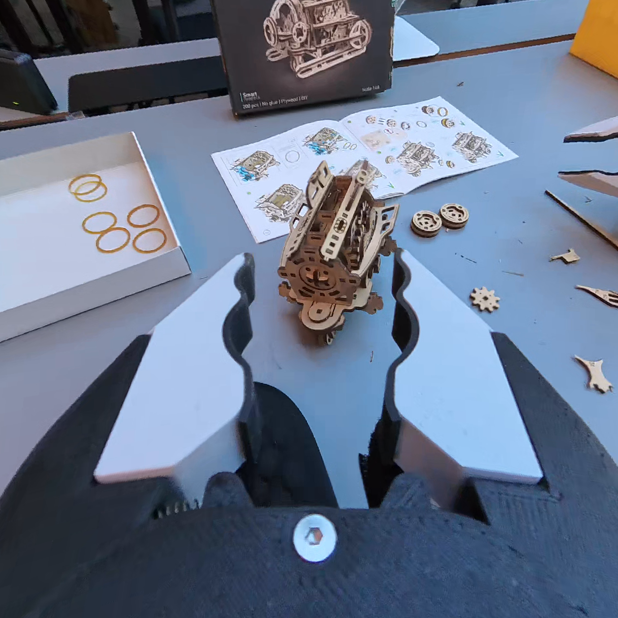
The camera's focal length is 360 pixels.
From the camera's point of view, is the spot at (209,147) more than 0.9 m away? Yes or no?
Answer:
no
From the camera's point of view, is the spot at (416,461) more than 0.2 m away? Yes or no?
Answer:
no
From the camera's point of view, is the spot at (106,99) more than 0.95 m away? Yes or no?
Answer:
no
